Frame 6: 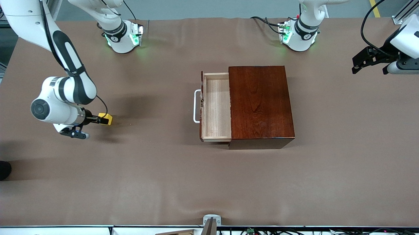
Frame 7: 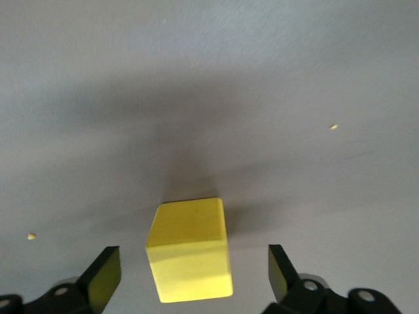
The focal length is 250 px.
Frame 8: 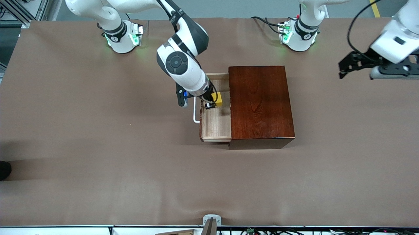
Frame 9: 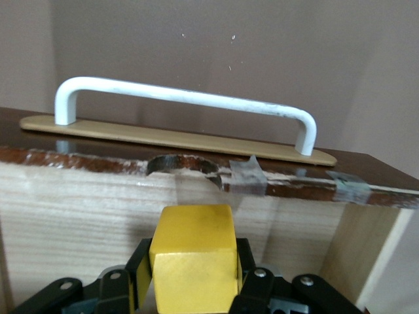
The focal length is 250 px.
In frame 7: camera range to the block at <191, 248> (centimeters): 15.5
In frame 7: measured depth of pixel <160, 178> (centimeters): 19.0
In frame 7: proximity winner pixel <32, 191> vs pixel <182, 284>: pixel <182, 284>
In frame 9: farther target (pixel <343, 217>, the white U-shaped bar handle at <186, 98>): pixel <343, 217>
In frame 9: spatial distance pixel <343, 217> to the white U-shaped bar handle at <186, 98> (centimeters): 18.2
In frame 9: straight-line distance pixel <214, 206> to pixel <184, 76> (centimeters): 16.9
